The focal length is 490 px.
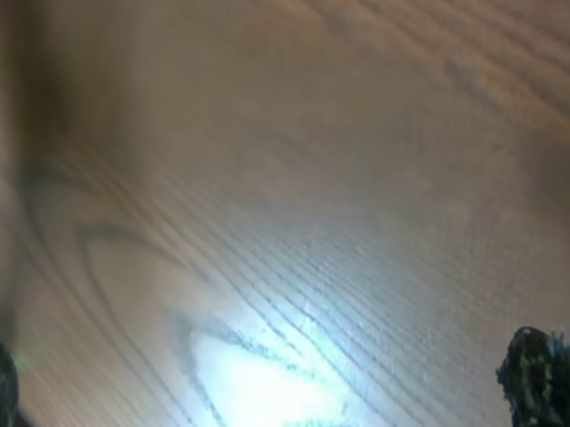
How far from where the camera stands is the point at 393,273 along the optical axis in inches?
11.13

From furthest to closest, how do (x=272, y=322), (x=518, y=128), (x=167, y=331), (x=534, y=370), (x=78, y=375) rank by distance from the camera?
(x=78, y=375) > (x=167, y=331) > (x=272, y=322) > (x=518, y=128) > (x=534, y=370)

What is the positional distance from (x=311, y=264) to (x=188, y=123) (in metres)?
0.132

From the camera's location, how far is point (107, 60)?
1.210ft

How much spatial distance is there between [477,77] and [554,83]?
3.7 centimetres

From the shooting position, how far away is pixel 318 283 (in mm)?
298

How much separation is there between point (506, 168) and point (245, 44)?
0.180m

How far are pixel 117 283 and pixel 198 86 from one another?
15.6cm

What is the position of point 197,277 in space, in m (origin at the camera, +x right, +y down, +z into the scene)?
(-0.060, 0.044, 0.328)

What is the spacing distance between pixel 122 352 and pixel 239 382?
0.096 meters

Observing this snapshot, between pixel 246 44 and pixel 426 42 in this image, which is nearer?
pixel 426 42

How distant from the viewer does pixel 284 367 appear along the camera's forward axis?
30.2 centimetres

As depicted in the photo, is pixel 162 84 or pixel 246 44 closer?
pixel 246 44

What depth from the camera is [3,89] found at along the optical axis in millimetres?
411

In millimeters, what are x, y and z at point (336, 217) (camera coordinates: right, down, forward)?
(30, 3, 297)

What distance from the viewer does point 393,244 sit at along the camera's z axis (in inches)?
11.18

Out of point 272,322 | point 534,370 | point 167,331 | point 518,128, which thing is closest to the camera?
point 534,370

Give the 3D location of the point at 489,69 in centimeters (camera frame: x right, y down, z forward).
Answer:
(11.0, -7.8, 27.1)

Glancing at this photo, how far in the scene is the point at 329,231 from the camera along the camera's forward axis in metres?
0.298

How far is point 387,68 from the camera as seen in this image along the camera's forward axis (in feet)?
0.955

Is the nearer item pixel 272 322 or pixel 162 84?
pixel 272 322

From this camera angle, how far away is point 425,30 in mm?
285

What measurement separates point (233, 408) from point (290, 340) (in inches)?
2.39
